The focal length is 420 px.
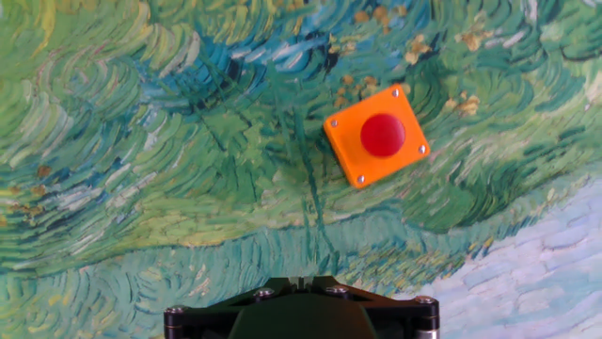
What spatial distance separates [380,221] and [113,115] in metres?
0.304

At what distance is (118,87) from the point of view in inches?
17.57

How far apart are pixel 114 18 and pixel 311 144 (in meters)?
0.244

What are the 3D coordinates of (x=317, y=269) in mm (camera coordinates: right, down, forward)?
(14, 101, 459)

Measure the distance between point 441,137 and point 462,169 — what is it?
0.042m

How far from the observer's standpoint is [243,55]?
1.481ft

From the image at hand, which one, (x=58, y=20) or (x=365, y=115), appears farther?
(x=58, y=20)

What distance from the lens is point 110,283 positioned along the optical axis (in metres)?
0.450

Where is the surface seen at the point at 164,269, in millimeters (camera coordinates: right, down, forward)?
(-149, 100, 452)

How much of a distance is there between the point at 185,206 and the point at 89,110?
141 mm

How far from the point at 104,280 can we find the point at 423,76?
1.319 feet

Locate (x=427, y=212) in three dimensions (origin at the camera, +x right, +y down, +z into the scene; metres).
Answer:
(0.134, 0.040, 0.463)

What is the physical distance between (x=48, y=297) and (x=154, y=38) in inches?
11.54

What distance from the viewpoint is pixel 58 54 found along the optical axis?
44.2cm

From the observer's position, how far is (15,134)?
0.442 m

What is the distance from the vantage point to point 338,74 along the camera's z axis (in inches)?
17.97

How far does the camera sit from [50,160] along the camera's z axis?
0.443 m

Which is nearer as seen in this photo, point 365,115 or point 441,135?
point 365,115

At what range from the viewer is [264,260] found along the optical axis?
0.456m

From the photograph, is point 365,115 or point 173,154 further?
point 173,154

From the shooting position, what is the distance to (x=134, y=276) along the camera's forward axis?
45.2 cm
